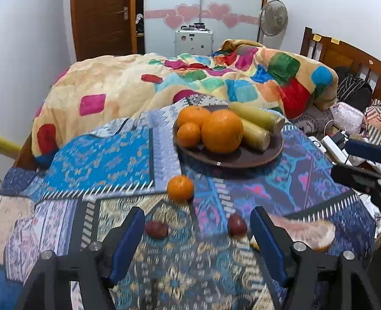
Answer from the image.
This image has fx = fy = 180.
Report the depth value at the cloth at column 126, row 160. Answer in a sentence.
=> From where the picture was taken, the cloth at column 126, row 160 is about 286mm away.
From where this photo was taken, how far away is the fan at column 273, row 17? Answer in a sentence.
=> In this image, the depth of the fan at column 273, row 17 is roughly 1247mm.
Who's farther from the camera here, the dark plate at column 227, row 158 or the rumpled multicoloured quilt at column 227, row 77? Answer in a sentence.
=> Of the two, the dark plate at column 227, row 158 and the rumpled multicoloured quilt at column 227, row 77, the farther is the rumpled multicoloured quilt.
whats closer to the camera the point at column 201, row 75 or the point at column 208, row 153
Answer in a sentence.
=> Of the two, the point at column 201, row 75 and the point at column 208, row 153, the one nearest the camera is the point at column 208, row 153.
I'm wondering how far the dark plate at column 227, row 158 is from the largest at column 221, row 131. Answer in a sentence.
=> As the crow flies, the largest at column 221, row 131 to the dark plate at column 227, row 158 is 49mm.
So is the largest at column 221, row 131 further from the camera than 120mm, would you say? Yes or no?
=> yes
The point at column 258, row 69 is how far from the camera? Answer in a sentence.
=> From the lens, the point at column 258, row 69 is about 753mm away.
How do the point at column 188, row 52 and the point at column 257, row 280 compare, which is closer to the camera? Answer in a sentence.
=> Of the point at column 188, row 52 and the point at column 257, row 280, nearest the camera position is the point at column 257, row 280.
